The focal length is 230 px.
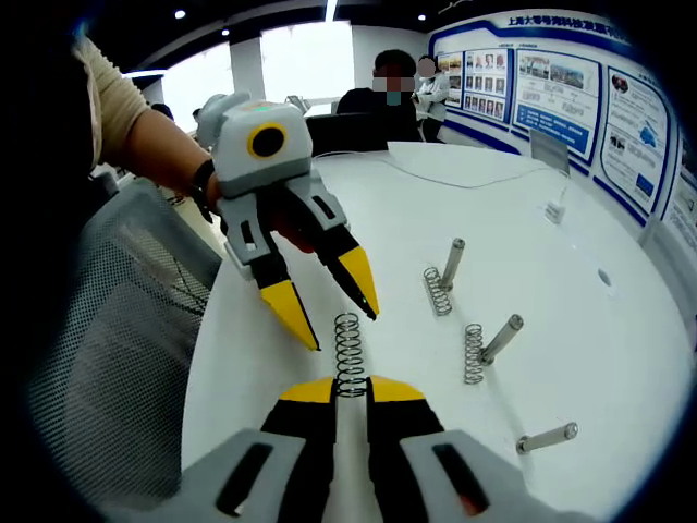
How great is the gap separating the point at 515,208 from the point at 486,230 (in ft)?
0.463

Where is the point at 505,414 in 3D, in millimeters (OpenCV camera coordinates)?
(121, 114, 124)

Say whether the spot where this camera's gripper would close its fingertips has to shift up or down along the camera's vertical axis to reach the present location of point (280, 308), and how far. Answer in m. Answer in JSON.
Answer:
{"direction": "up", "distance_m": 0.038}

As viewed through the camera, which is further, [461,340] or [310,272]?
[310,272]

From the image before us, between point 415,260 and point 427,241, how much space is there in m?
0.044

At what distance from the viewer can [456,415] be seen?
0.132m

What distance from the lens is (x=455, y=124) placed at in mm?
3049

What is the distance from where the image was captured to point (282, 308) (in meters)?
0.132

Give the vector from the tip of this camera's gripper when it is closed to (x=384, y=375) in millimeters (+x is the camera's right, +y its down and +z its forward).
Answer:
(21, 19, 37)

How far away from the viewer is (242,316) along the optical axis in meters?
0.207

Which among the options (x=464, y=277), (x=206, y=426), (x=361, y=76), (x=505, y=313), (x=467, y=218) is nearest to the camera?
(x=206, y=426)

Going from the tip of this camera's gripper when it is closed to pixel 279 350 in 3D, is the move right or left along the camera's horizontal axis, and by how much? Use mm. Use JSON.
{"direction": "left", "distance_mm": 66}

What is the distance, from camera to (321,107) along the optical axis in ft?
8.684

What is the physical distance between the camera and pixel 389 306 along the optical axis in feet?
0.691

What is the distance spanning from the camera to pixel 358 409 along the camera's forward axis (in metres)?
0.144

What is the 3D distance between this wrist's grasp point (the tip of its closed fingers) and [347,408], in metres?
0.044

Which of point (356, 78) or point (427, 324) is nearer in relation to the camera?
point (427, 324)

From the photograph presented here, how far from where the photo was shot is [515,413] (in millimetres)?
122

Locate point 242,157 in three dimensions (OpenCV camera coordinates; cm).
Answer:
(-7.4, -7.5, 12.8)

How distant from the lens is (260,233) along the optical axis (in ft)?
0.484

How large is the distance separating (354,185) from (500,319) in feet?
1.094

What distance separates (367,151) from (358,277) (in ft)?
1.812

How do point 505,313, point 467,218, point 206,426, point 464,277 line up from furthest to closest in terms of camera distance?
point 467,218
point 464,277
point 505,313
point 206,426

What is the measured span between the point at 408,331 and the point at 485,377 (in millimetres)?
80

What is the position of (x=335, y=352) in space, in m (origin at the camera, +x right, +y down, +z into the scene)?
(-0.014, 0.067, 0.179)

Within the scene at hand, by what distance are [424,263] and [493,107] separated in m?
3.270

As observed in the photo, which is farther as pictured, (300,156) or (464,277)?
(464,277)
